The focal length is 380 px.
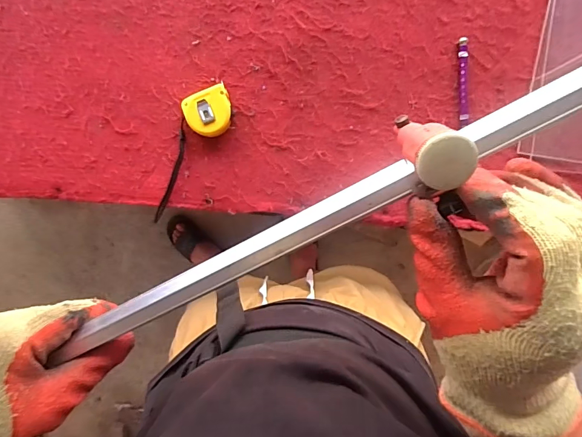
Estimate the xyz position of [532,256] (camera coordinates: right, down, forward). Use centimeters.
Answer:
(11.8, 1.8, 19.3)

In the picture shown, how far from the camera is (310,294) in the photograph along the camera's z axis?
0.61 metres

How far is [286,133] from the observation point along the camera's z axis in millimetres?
570

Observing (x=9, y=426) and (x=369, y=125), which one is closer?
(x=9, y=426)

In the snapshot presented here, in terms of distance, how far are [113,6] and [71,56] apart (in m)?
0.10

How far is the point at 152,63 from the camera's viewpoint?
0.56 metres

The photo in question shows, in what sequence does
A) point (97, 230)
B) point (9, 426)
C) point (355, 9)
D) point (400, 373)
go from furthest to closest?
point (97, 230)
point (355, 9)
point (400, 373)
point (9, 426)

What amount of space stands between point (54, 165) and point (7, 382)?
40.7 cm

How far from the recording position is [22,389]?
0.864ft

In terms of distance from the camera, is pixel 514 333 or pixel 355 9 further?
pixel 355 9

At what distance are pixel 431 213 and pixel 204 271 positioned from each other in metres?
0.15

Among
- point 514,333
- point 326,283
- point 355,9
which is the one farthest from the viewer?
point 326,283

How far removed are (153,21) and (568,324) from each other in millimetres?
611

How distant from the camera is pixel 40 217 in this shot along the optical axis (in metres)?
1.37

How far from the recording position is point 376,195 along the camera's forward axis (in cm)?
23.4

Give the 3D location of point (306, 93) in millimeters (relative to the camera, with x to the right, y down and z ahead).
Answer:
(22, -190, 564)

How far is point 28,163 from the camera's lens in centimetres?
57.3

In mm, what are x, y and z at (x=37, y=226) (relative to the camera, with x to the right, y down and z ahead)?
(-964, 27, 1402)

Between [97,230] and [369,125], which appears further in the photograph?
[97,230]

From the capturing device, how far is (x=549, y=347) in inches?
8.14

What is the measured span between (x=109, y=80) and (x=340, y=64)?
13.84 inches

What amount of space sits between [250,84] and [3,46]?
1.278 feet

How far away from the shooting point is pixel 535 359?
0.700 feet
